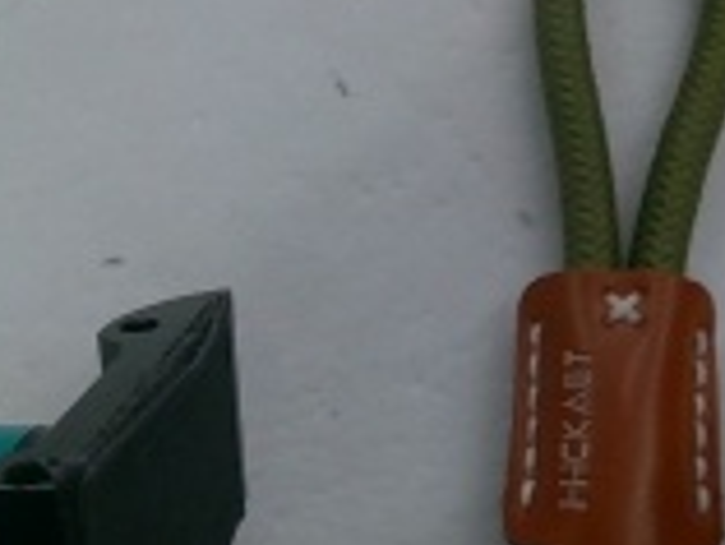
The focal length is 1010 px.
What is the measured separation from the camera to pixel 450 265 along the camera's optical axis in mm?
132

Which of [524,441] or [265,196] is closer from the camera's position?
[524,441]

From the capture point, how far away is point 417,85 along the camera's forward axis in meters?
0.140

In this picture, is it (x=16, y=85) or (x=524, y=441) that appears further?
(x=16, y=85)

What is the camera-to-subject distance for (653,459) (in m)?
0.108

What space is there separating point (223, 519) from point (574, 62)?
74mm

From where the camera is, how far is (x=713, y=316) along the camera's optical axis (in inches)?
4.56

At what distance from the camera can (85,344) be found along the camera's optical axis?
5.31 inches

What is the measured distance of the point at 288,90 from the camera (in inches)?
5.61

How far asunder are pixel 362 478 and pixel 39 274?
51 millimetres

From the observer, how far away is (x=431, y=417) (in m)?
0.126

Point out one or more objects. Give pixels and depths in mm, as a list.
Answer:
- keychain (616,450): 109 mm

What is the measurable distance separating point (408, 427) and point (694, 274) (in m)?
0.042

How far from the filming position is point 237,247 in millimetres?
136

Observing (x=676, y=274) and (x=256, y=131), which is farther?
(x=256, y=131)

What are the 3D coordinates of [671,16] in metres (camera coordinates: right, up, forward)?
(0.044, 0.036, 0.138)

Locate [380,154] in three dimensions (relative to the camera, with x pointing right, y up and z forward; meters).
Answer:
(0.003, 0.016, 0.138)
